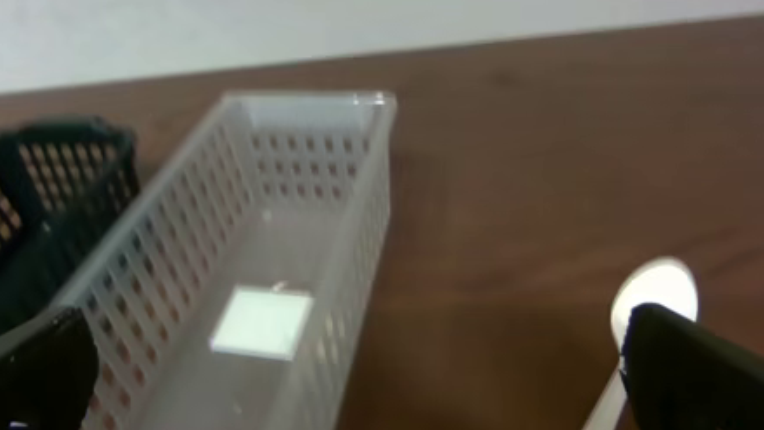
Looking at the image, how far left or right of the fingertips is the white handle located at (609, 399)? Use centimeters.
12.6 cm to the right
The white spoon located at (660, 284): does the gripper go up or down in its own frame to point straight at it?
down
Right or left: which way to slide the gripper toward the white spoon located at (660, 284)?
right
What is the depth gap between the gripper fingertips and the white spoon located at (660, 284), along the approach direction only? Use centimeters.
17.8 cm
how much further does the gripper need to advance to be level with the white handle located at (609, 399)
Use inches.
4.9 in
